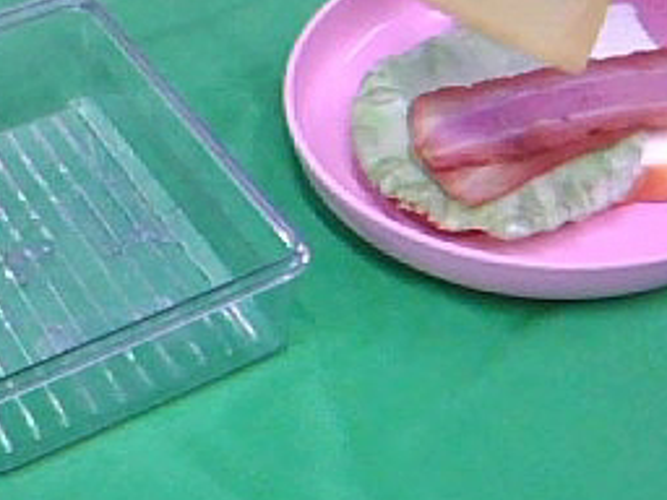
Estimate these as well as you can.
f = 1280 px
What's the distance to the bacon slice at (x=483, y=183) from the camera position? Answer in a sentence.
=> The distance from the camera to the bacon slice at (x=483, y=183) is 0.485 meters.
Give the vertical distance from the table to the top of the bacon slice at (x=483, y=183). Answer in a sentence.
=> The top of the bacon slice at (x=483, y=183) is 0.030 meters above the table.
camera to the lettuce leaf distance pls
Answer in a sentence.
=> The lettuce leaf lies at roughly 0.487 meters from the camera.
